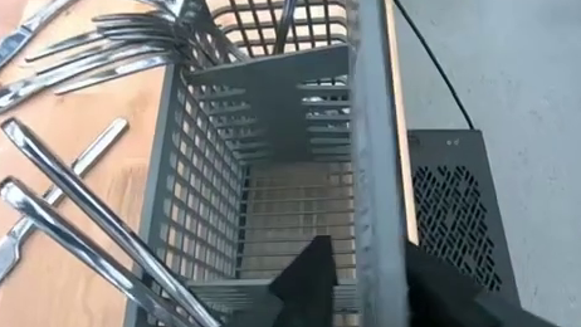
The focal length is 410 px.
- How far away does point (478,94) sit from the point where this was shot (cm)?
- 136.5 centimetres
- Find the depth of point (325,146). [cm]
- 29.1 centimetres
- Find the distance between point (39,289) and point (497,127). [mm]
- 1355 millimetres
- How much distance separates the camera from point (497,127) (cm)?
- 130.8 centimetres
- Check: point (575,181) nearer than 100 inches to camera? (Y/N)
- Y
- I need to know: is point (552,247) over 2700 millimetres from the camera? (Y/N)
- N
